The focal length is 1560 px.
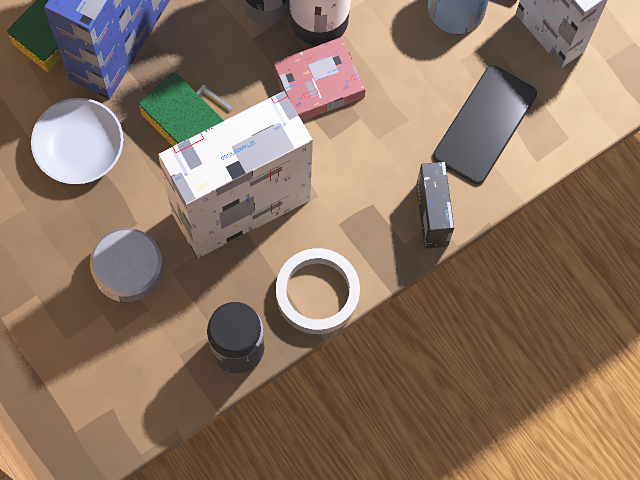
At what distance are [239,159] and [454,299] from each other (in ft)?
3.070

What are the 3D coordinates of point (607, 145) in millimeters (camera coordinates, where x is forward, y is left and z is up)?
(1936, -358, 118)

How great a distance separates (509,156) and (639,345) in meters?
0.732

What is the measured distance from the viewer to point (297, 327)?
1852mm

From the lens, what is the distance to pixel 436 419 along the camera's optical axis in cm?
250.2

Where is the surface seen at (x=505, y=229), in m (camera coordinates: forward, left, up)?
(2.597, -0.310, 0.018)

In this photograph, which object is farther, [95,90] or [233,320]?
[95,90]

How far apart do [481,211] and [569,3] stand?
27.3 cm

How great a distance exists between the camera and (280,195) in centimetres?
182.6

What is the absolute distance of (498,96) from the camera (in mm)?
1944

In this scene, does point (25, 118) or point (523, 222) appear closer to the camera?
point (25, 118)

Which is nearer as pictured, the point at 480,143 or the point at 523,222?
the point at 480,143

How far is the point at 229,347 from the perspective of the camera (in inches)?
68.51

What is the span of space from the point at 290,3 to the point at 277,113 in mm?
249

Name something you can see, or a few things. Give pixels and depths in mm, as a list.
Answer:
- jar (236, 337): 1744 mm
- box (239, 174): 1692 mm

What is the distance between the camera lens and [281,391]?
2.510 meters

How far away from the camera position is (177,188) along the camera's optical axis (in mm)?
1686

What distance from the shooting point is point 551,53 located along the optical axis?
1.963 meters
